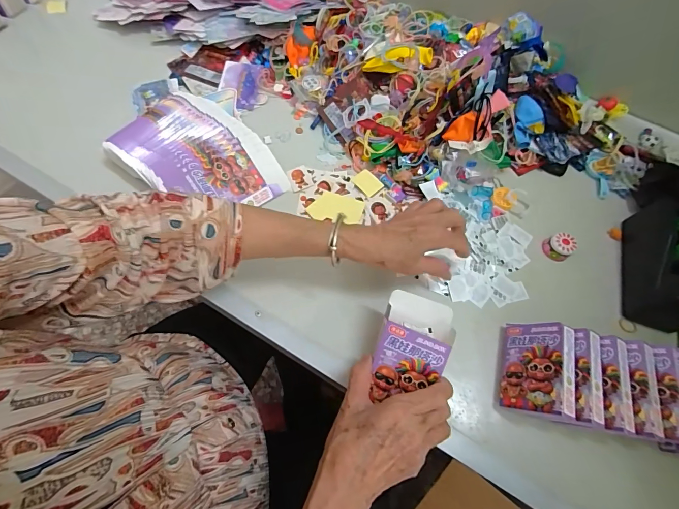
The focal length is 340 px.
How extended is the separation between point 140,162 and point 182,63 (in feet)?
0.793

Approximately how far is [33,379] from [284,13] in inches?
22.34

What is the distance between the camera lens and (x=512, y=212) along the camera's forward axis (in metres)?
0.479

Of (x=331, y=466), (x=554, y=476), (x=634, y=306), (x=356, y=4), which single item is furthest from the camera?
(x=356, y=4)

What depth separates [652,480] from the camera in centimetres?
35.2

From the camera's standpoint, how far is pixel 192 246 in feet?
1.030

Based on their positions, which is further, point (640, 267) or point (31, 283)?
point (640, 267)

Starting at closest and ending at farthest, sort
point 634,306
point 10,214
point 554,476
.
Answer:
point 10,214
point 554,476
point 634,306

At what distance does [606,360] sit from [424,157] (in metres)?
0.310

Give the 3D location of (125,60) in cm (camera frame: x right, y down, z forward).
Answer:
(-41.8, -38.0, 66.6)

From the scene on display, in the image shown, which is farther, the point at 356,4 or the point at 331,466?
the point at 356,4

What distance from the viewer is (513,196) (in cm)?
48.0

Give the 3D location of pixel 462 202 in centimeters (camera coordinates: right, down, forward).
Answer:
(17.2, -7.3, 47.8)

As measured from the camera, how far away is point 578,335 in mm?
351

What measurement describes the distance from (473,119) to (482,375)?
1.070ft

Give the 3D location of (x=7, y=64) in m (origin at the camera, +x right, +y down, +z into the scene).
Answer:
(-0.598, -0.342, 0.613)

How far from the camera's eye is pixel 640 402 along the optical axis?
32.6 cm

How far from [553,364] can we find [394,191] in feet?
0.912

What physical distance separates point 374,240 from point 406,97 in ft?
0.872

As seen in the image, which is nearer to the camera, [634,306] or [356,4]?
[634,306]

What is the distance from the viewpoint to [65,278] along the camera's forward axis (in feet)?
0.776

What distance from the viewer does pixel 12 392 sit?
0.648ft

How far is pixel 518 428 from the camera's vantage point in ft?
1.202
